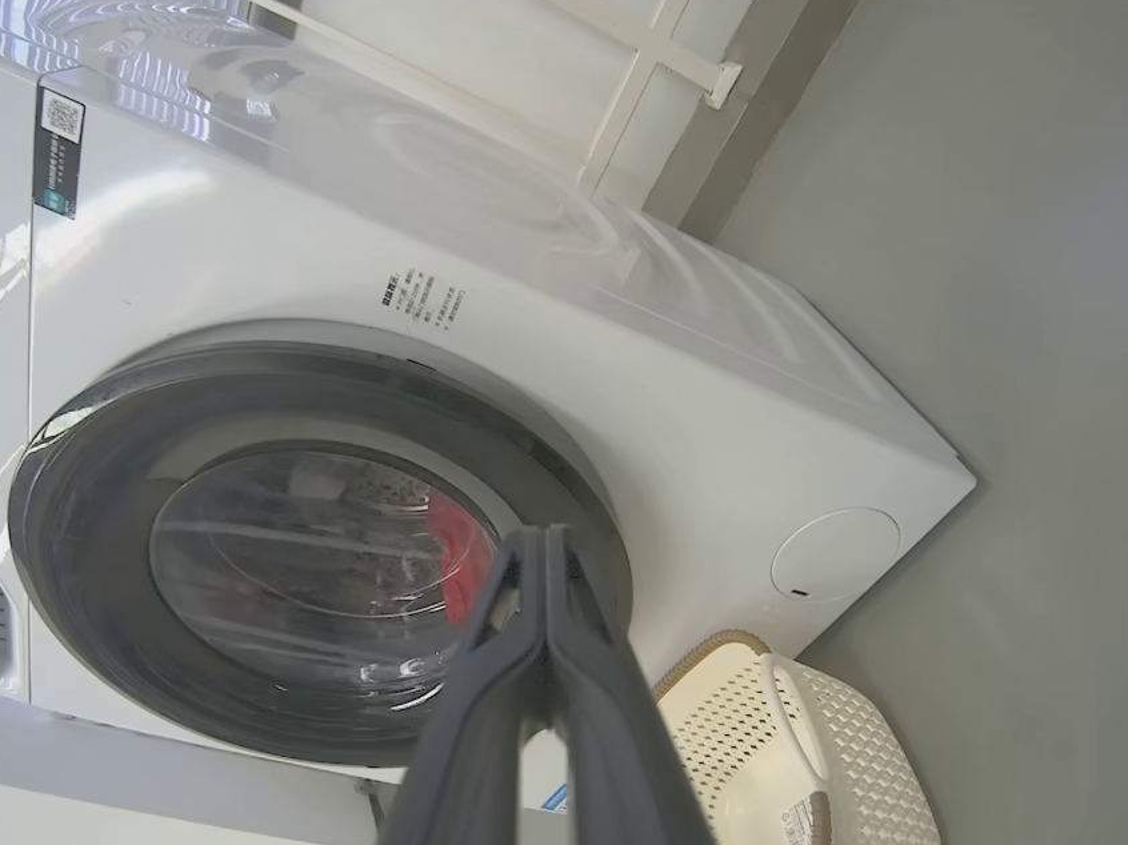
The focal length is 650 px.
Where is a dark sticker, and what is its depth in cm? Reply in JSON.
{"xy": [59, 132], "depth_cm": 33.9}
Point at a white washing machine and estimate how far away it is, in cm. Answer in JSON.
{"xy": [272, 349], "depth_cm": 36.5}
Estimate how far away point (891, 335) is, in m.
0.643
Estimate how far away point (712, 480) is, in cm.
47.5
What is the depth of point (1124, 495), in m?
0.406
